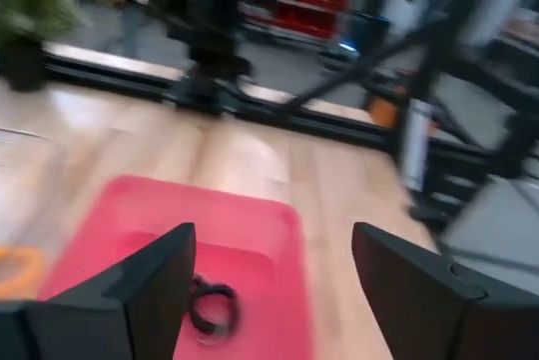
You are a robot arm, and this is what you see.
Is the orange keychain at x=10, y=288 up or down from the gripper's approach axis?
down
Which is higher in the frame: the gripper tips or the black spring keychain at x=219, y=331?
the gripper tips
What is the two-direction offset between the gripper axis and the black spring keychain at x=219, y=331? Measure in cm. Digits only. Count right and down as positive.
[-3.5, 16.1]
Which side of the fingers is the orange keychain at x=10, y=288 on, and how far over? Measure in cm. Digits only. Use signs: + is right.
-21.5
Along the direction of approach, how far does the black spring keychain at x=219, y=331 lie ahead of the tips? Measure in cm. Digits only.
12.2
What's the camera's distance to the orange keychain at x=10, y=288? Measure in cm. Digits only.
27.6
